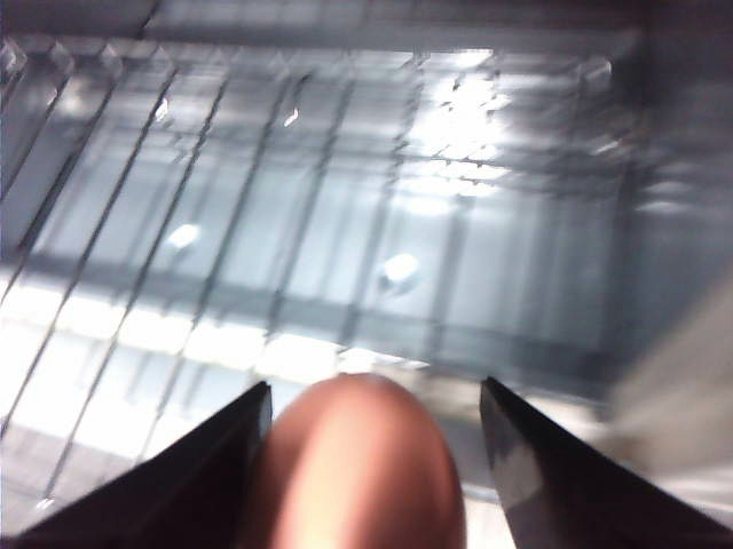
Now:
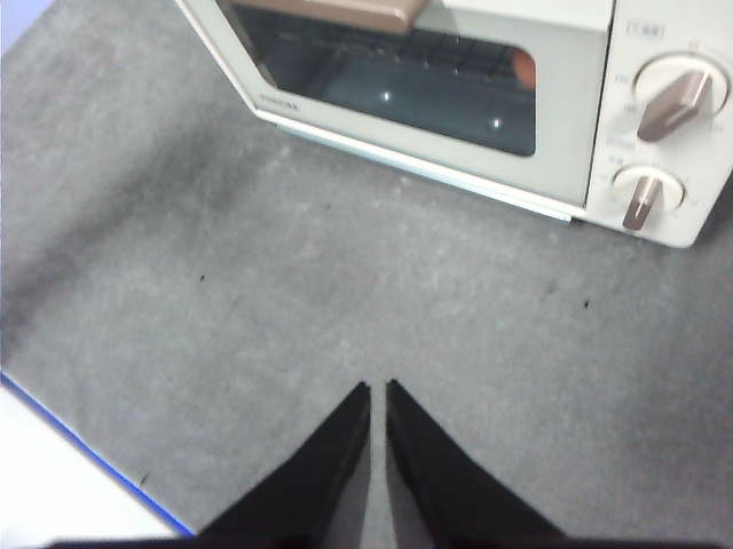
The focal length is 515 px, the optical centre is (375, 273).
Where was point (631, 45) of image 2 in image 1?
out of view
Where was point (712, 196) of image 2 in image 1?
out of view
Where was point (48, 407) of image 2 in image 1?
out of view
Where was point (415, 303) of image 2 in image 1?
out of view
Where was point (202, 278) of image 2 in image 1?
out of view
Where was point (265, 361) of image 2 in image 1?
out of view
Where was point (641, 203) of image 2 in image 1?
out of view
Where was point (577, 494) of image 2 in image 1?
out of view
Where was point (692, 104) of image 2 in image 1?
out of view
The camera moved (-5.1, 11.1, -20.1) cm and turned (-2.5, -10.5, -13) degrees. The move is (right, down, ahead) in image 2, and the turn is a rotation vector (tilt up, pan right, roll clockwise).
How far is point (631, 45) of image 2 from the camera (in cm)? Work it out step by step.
In image 1: out of view, so can't triangulate
Depth by eye ≈ 21.3 cm
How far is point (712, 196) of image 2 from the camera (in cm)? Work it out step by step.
In image 1: out of view, so can't triangulate
Depth by eye ≈ 26.5 cm
